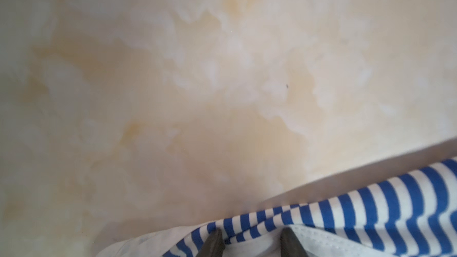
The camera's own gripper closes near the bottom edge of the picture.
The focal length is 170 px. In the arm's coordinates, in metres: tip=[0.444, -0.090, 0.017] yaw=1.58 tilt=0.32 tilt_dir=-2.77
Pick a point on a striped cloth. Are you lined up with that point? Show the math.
Striped cloth: at (422, 216)
Going straight down, the gripper lands at: (248, 242)
Offset right in the picture ~ 0.079 m
Offset up in the picture ~ 0.023 m
Picture right, in the arm's axes = (cos(yaw), sin(yaw)) = (cos(1.58), sin(1.58)) = (-0.009, 1.000)
Picture up, in the arm's axes = (-sin(yaw), cos(yaw)) = (-1.000, -0.009)
Move = offset right * picture right + offset up * picture up = 0.079 * (-0.009, 1.000) + 0.023 * (-1.000, -0.009) = (-0.024, 0.079) m
New position = tip + move = (0.444, -0.090) + (-0.024, 0.079) = (0.420, -0.011) m
Distance to move = sqrt((-0.024)**2 + 0.079**2) = 0.083 m
Lined up (within 0.02 m)? 0.083 >= 0.02, so no
